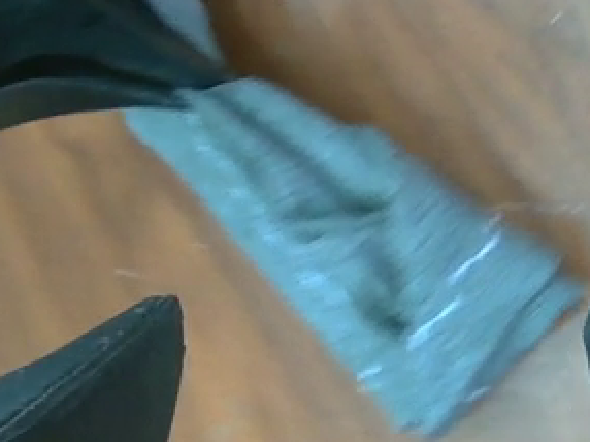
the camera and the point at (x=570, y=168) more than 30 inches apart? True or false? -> false
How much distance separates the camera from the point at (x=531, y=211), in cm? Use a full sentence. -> The point at (x=531, y=211) is at a depth of 28.3 centimeters.
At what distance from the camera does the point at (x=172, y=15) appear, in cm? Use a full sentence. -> The z-distance from the camera to the point at (x=172, y=15) is 31.0 centimeters.
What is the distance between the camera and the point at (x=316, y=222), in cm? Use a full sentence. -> The z-distance from the camera to the point at (x=316, y=222) is 28.6 centimeters.
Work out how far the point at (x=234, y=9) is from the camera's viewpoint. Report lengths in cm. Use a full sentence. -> The depth of the point at (x=234, y=9) is 34.8 centimeters.
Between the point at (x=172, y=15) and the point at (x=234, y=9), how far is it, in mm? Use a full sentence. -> From the point at (x=234, y=9) to the point at (x=172, y=15) it is 45 millimeters.
